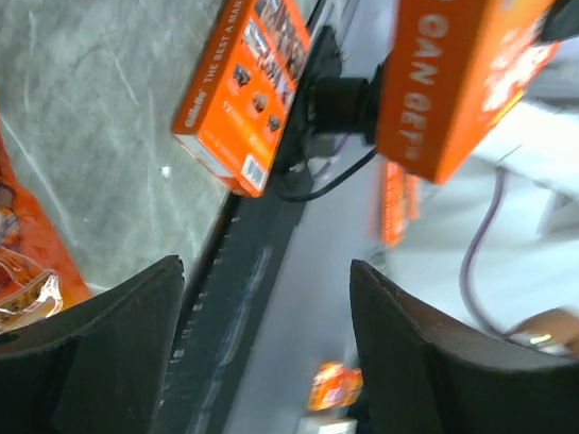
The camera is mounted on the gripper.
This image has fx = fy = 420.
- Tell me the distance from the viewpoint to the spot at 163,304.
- About 4.9 inches.
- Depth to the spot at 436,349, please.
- That's 2.8 inches.
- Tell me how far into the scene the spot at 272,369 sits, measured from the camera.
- Close to 19.2 inches.
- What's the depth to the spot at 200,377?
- Maybe 14.0 inches.
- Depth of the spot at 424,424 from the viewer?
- Around 2.8 inches.
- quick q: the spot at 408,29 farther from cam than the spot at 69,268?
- no
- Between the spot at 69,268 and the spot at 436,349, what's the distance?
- I get 7.8 inches.
